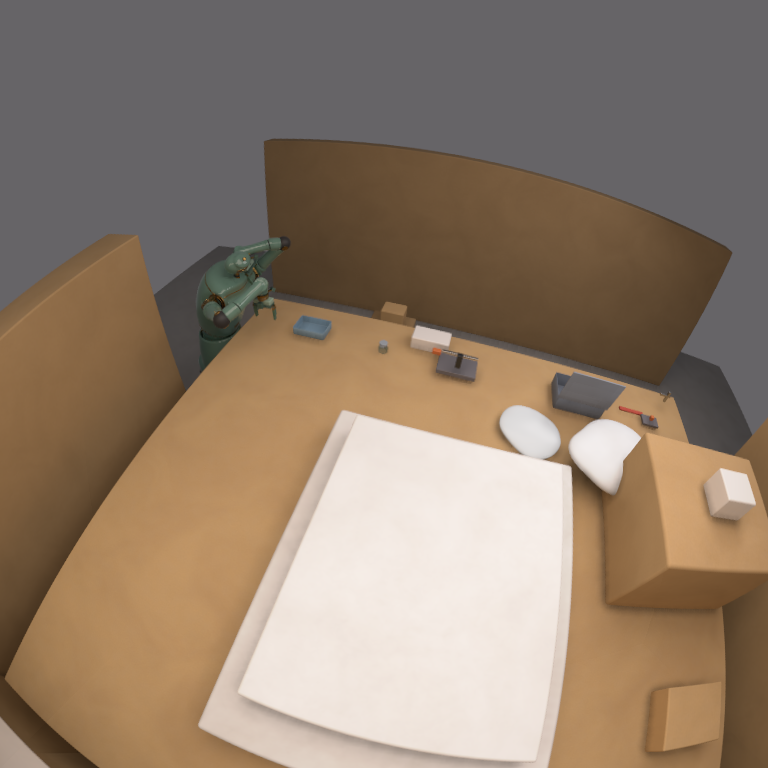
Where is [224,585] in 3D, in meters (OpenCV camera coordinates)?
(-0.580, 0.732, 1.181)

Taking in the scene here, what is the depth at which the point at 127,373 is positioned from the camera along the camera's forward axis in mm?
1754

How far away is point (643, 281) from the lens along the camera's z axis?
268.8 cm

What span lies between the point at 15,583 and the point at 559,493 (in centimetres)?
247.2

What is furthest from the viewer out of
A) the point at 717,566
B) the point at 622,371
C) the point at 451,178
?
the point at 622,371

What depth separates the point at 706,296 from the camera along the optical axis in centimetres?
252.3

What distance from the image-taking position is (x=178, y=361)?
301.6 cm

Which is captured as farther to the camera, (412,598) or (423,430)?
(423,430)

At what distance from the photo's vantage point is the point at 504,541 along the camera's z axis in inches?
45.55

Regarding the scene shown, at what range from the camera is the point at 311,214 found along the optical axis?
3180 millimetres

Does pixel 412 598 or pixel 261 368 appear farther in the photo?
pixel 261 368

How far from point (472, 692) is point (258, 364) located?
5.972 feet

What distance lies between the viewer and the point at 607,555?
1.312 metres

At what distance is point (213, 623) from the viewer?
1.070m

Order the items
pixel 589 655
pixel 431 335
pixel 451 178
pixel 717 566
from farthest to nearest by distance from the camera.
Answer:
pixel 451 178
pixel 431 335
pixel 589 655
pixel 717 566

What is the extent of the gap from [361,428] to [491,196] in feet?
7.314

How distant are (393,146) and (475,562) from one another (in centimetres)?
292.2

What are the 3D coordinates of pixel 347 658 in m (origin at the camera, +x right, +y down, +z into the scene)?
(-0.100, 0.754, 0.865)

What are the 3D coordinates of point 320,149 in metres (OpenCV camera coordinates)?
(-0.526, -1.941, 2.742)

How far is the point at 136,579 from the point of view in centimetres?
112.4

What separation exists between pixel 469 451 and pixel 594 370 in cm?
262.6

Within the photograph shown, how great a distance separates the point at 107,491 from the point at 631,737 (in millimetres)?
2730

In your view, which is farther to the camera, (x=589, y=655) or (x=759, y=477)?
(x=759, y=477)
